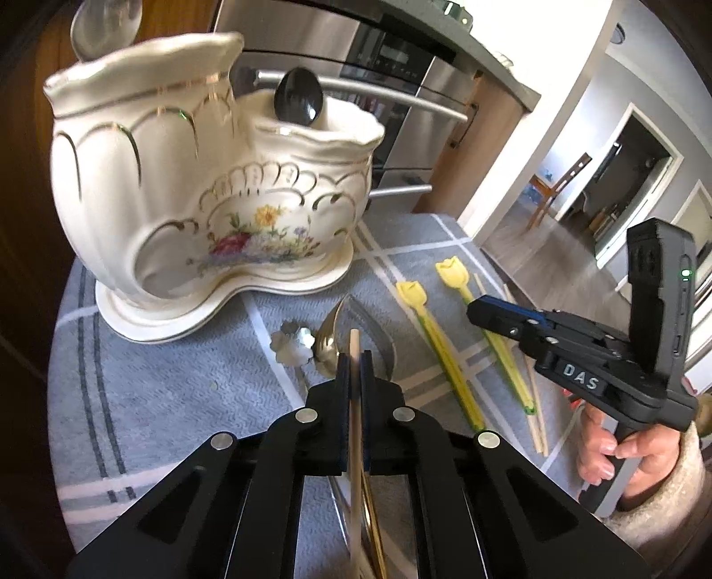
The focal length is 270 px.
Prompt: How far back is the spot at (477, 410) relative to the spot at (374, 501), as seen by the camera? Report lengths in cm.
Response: The spot at (477, 410) is 5.4 cm farther back.

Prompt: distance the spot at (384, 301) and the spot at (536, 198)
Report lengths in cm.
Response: I get 354.8 cm.

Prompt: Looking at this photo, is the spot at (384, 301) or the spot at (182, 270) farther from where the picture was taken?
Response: The spot at (384, 301) is the more distant one.

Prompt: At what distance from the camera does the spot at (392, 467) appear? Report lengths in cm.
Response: The camera is 6.1 cm from the spot at (392, 467).

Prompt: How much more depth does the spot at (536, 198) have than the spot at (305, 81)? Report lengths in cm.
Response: Around 259.5 cm deeper.

